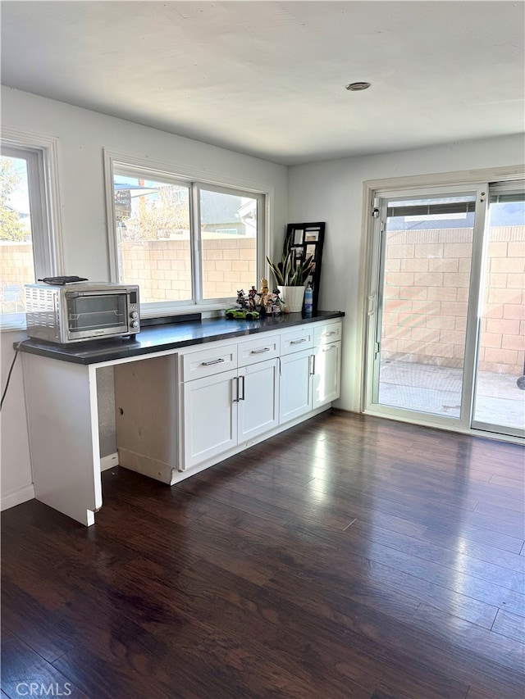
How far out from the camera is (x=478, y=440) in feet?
12.3

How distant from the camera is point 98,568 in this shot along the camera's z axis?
6.94 ft

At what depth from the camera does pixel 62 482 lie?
2541 mm

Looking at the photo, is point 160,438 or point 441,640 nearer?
point 441,640

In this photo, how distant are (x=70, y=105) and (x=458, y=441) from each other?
3.59 metres

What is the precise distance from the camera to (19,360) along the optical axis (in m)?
2.62

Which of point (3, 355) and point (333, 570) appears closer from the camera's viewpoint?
point (333, 570)

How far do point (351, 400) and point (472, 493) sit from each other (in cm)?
176

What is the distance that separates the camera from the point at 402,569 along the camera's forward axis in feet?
6.97

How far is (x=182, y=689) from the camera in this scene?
1.51m

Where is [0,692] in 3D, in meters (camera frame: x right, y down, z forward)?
(-0.85, 1.11, 1.51)

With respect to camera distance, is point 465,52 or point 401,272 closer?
point 465,52

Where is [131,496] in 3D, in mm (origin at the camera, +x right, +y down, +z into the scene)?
(-780, 876, 2791)

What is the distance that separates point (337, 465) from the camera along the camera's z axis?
324 cm

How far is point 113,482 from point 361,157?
334 centimetres

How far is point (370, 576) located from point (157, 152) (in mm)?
2941

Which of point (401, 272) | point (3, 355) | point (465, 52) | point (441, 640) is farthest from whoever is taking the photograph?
point (401, 272)

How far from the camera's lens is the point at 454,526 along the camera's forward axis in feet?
8.14

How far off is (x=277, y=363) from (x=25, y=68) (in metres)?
2.35

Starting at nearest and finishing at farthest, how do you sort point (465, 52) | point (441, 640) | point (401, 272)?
point (441, 640) → point (465, 52) → point (401, 272)

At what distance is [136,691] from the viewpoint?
1.51 meters

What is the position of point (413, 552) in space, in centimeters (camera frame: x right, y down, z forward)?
(72, 98, 225)

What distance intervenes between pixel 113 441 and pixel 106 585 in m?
1.30
